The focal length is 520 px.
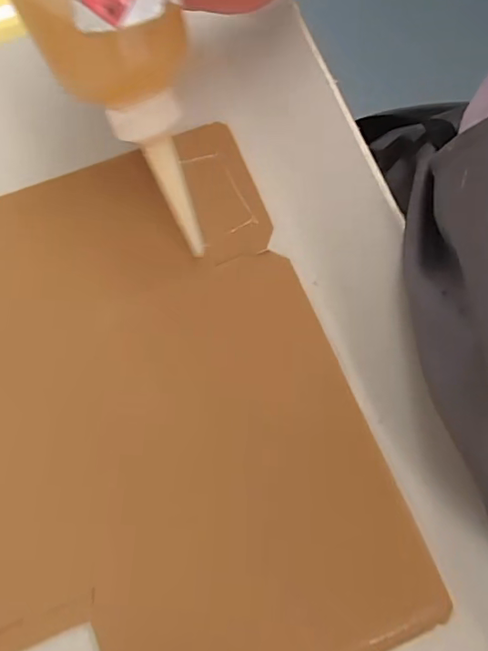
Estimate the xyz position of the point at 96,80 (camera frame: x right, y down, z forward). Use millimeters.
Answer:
(-54, -90, 171)

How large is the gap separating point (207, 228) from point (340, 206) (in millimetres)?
71

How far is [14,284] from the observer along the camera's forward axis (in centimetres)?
24.7

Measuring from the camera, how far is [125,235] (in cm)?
25.8

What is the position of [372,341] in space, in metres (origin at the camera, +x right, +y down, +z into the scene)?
(0.059, 0.003, 0.268)

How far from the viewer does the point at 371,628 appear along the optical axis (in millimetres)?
258

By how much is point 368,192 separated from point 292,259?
56 millimetres

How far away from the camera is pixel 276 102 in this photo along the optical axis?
27.5 cm

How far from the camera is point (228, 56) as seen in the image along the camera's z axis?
0.880 feet

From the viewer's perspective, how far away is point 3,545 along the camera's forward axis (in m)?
0.236

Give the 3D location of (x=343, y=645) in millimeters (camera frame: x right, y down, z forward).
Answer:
(37, 123, 255)

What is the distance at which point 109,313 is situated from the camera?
0.256 metres

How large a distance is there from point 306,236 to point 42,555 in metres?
0.187

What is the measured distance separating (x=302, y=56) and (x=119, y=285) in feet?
0.548

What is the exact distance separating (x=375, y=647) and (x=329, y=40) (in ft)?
1.187

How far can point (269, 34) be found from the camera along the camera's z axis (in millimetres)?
281

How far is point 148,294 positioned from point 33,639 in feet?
0.484

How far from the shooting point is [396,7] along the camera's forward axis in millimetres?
354
